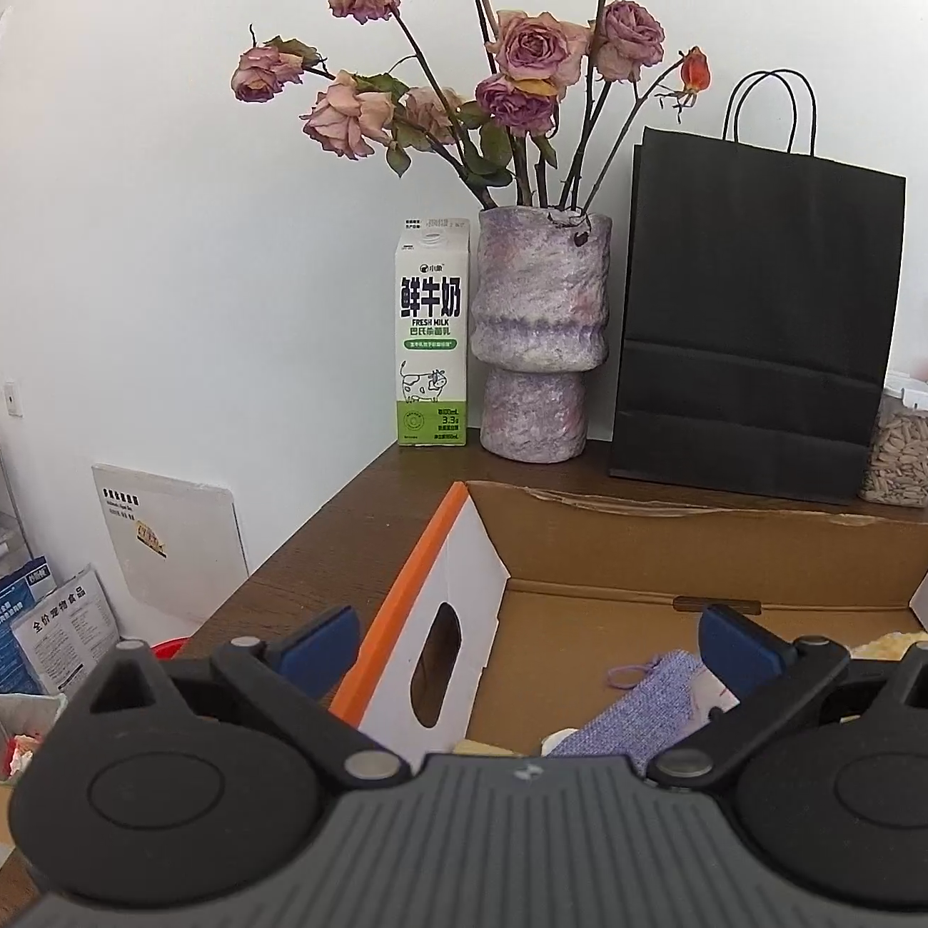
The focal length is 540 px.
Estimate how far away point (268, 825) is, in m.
0.043
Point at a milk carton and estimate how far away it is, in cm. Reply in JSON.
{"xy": [433, 255], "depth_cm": 47.8}
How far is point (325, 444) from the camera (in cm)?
69.4
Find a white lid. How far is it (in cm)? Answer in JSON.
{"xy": [917, 394], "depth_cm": 41.1}
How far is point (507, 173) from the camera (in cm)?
41.9
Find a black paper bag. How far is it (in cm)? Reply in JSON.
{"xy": [762, 278], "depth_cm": 41.8}
